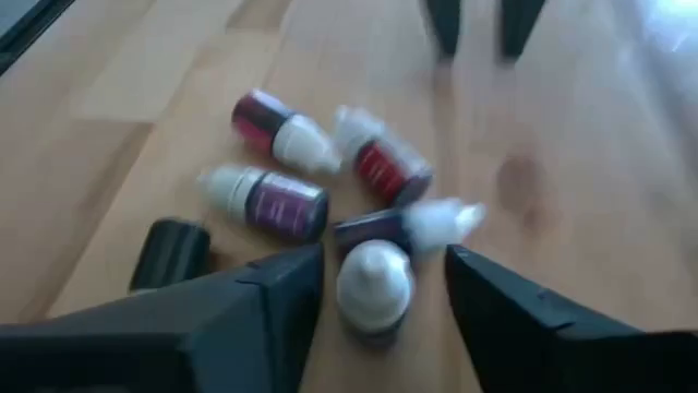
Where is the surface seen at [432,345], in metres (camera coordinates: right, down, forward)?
(0.024, 0.045, 0.108)

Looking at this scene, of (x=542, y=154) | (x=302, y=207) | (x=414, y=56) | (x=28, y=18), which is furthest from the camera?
(x=28, y=18)

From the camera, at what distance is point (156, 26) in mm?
202

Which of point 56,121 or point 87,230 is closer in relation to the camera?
point 87,230

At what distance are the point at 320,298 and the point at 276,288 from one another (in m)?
0.030

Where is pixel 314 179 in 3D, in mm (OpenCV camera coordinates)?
(-16, -7, 141)

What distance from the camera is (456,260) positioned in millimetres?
95

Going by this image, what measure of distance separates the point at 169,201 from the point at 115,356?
114 mm

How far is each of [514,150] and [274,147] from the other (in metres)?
0.097

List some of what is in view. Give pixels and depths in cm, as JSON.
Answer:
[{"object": "upright white-capped food coloring bottle", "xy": [374, 286], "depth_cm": 7.8}]

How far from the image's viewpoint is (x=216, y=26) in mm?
200

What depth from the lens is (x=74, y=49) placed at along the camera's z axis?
0.192m

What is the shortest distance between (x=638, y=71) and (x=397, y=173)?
0.143m

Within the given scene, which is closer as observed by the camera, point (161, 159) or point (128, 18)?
point (161, 159)

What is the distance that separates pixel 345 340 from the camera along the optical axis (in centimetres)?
10.9

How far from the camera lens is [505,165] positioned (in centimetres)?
14.3

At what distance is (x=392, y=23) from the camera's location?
19.6 centimetres

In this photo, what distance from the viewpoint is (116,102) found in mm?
169
